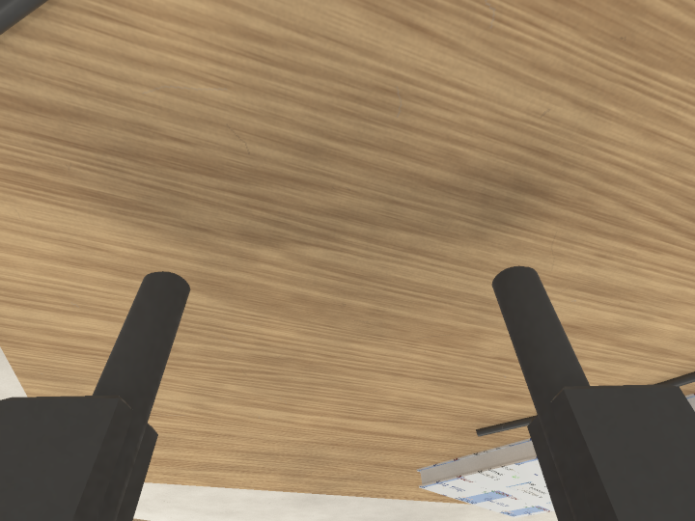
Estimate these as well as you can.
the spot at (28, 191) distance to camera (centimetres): 9.7
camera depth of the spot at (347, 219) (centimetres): 10.5
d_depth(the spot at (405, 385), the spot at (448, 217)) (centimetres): 7.2
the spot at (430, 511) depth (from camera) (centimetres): 37.2
